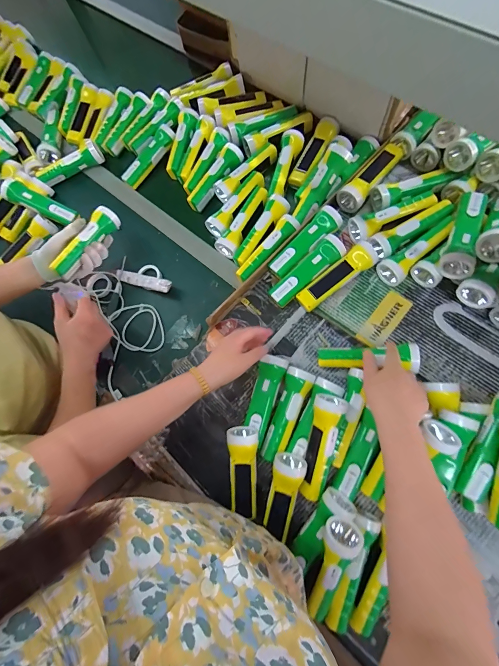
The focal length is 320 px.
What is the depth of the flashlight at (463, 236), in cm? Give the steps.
Endpoints: (477, 192), (452, 281)
Actual size ≈ 16.7 cm
Size in pixels = √((477 - 452)² + (281 - 192)²) = 92 px
Depth = focal length · actual size / size in pixels = 320 · 16.7 / 92 = 58.1 cm
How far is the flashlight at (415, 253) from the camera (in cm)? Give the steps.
Endpoints: (379, 279), (453, 220)
Actual size ≈ 18.0 cm
Size in pixels = √((453 - 379)² + (279 - 220)²) = 95 px
Depth = focal length · actual size / size in pixels = 320 · 18.0 / 95 = 60.6 cm
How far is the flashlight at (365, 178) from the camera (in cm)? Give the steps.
Endpoints: (402, 146), (339, 209)
Actual size ≈ 19.0 cm
Size in pixels = √((402 - 339)² + (209 - 146)²) = 89 px
Depth = focal length · actual size / size in pixels = 320 · 19.0 / 89 = 68.3 cm
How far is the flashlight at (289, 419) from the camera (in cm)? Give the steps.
Endpoints: (301, 369), (270, 462)
Actual size ≈ 17.8 cm
Size in pixels = √((301 - 270)² + (462 - 369)²) = 98 px
Depth = focal length · actual size / size in pixels = 320 · 17.8 / 98 = 58.1 cm
